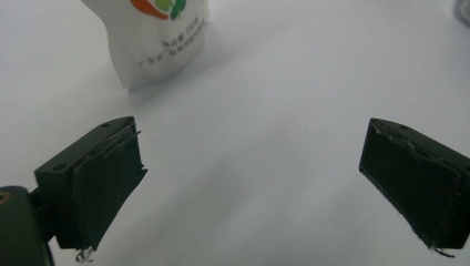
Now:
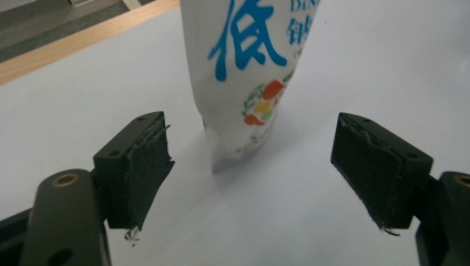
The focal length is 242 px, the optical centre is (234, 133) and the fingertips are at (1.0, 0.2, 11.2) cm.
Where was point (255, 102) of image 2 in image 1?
out of view
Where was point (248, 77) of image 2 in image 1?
out of view
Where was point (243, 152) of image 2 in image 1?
[160, 66]
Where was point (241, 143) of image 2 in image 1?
[150, 50]
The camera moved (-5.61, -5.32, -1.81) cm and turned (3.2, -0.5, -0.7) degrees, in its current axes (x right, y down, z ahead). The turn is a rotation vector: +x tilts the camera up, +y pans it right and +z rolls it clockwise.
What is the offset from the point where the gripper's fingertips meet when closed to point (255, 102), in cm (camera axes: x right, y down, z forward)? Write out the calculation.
Match in image 1: out of view, so can't triangulate
Depth by eye ≈ 13.6 cm
Right of the camera = (x − centre x) × depth / focal length = (255 − 234) × 13.6 / 242 = 1.2 cm
Down from the camera = (y − centre y) × depth / focal length = (102 − 133) × 13.6 / 242 = -1.7 cm
Offset = (right, down, depth) − fingertips = (1.2, -1.7, 13.6) − (1.0, 0.2, 11.2) = (0.2, -1.9, 2.4) cm
Between the fingers? no
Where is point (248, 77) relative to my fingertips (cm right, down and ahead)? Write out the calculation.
Match in image 1: out of view, so can't triangulate
Depth by eye ≈ 11.9 cm
Right of the camera = (x − centre x) × depth / focal length = (248 − 234) × 11.9 / 242 = 0.7 cm
Down from the camera = (y − centre y) × depth / focal length = (77 − 133) × 11.9 / 242 = -2.8 cm
Offset = (right, down, depth) − fingertips = (0.7, -2.8, 11.9) − (1.0, 0.2, 11.2) = (-0.3, -3.0, 0.7) cm
Between the fingers? no
